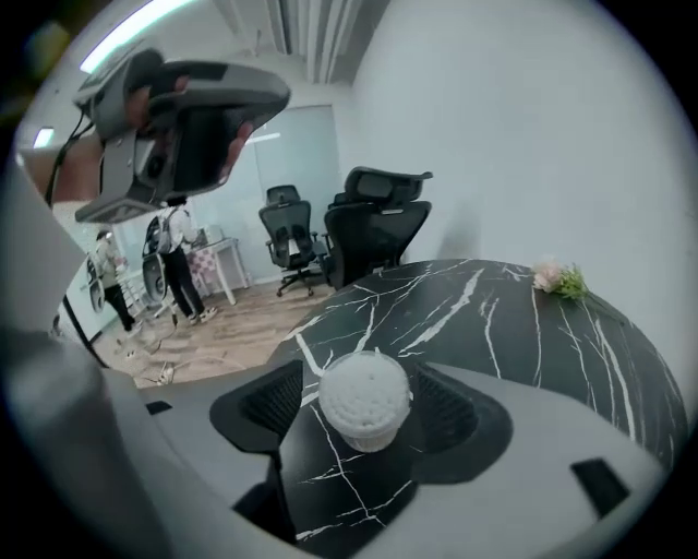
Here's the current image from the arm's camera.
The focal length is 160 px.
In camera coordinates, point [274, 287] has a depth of 91 in.
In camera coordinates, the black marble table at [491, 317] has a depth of 9 in.
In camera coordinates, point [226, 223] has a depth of 80 in.
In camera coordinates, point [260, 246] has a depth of 90 in.
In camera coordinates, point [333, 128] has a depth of 71 in.
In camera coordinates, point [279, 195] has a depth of 58 in.
